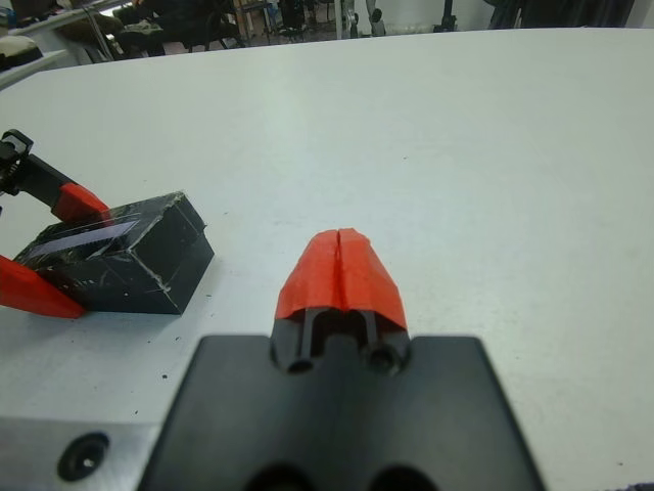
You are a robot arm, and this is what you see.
Q: What is the distance between the camera and the surface at <297, 228>? Spell it out.
A: twenty centimetres
Q: Estimate the distance between the camera and the surface at <242, 279>. Spell it out.
A: seventeen centimetres
Q: the surface at <516, 356> further from lens than the surface at <631, 93>
(Y/N)
A: N
Q: What's the distance to the surface at <551, 314> from the camera position? Spell it out.
A: fourteen centimetres
Q: How far is it from the surface at <242, 279> over to the surface at <516, 356>? Spell it out.
A: fourteen centimetres
Q: Please report the distance between the lens and the surface at <592, 222>. Spell it out.
A: eighteen centimetres
